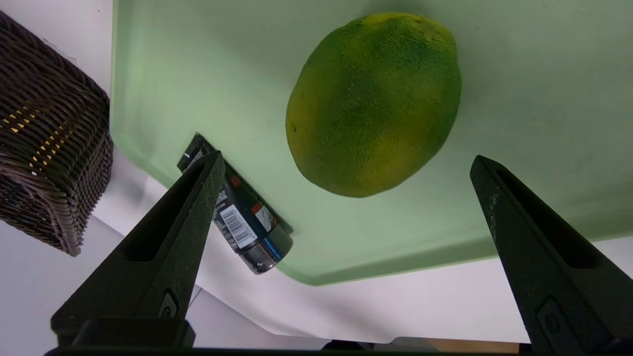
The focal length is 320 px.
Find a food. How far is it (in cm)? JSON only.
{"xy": [374, 102], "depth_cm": 10.1}
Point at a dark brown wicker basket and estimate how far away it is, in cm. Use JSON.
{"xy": [56, 142], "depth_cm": 23.9}
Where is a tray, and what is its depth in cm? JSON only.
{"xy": [209, 56], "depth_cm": 19.7}
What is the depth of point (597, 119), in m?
0.129
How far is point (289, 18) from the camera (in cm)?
15.6
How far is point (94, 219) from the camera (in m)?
0.662
